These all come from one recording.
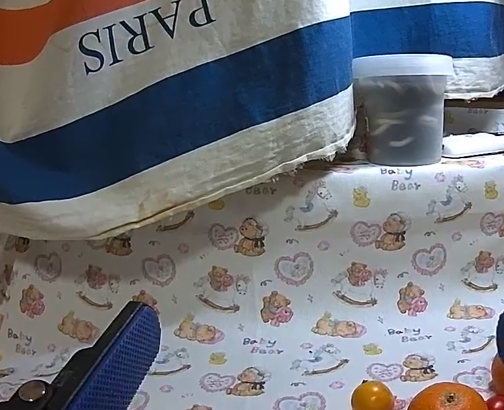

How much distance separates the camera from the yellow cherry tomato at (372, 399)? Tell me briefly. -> Around 223 mm.
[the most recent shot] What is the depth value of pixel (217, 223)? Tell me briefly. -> Close to 371 mm.
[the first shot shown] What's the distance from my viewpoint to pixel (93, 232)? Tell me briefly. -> I'd estimate 315 mm.
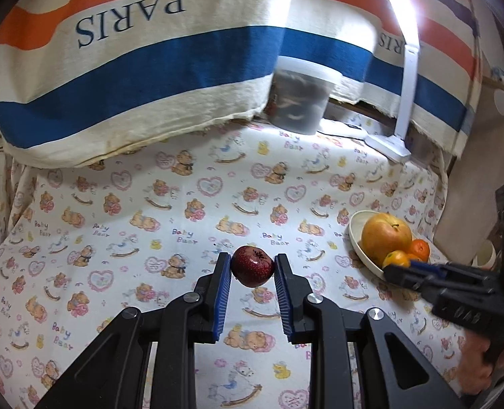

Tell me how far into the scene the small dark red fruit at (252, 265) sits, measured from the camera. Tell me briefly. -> Looks like 112 mm.
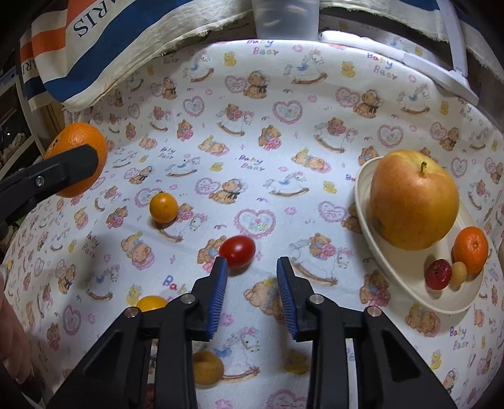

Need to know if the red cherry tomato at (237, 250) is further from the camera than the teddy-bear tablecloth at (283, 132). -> no
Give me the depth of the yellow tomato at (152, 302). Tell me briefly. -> Roughly 103 mm from the viewpoint.
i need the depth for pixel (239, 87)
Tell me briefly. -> That's 201 mm.
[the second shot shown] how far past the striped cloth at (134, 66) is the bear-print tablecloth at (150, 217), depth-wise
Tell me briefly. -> Roughly 130 mm.
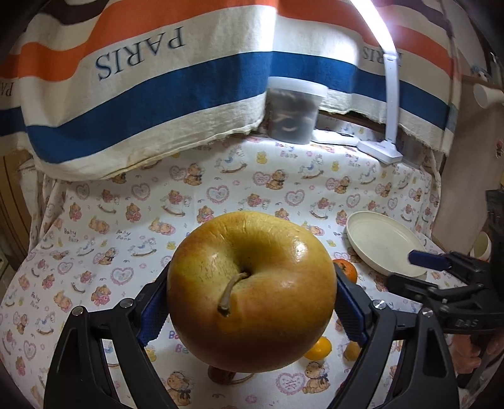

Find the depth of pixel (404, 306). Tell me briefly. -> The camera is 193 mm from pixel (404, 306).
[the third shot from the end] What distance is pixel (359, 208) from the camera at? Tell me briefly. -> It's about 368 mm away.
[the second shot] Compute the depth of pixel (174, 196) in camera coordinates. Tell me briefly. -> Its depth is about 282 mm.
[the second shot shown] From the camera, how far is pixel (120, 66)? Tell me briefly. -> Roughly 143 mm from the viewpoint.
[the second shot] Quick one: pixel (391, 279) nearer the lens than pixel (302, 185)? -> yes
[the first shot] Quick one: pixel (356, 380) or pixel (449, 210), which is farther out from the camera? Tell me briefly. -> Pixel (449, 210) is the farther one.
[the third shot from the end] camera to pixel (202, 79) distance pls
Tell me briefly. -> Approximately 179 mm.
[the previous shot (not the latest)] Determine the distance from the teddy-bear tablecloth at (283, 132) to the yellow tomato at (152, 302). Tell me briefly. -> About 230 mm, straight-line.
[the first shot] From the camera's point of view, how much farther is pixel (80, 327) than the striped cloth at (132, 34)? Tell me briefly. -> It's 68 mm farther away.
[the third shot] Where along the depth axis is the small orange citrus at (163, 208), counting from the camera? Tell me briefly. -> The camera is 160 mm from the small orange citrus at (163, 208).
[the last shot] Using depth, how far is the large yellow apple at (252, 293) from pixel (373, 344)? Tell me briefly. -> That's roughly 47 mm.
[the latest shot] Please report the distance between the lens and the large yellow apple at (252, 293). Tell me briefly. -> The large yellow apple at (252, 293) sits about 61 mm away.
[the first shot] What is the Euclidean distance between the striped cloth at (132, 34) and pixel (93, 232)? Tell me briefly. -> Roughly 167 mm in a straight line.
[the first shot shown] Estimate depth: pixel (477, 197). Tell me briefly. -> About 340 mm from the camera.
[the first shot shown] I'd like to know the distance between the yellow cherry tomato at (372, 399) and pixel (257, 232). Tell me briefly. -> Best guess: 188 mm.
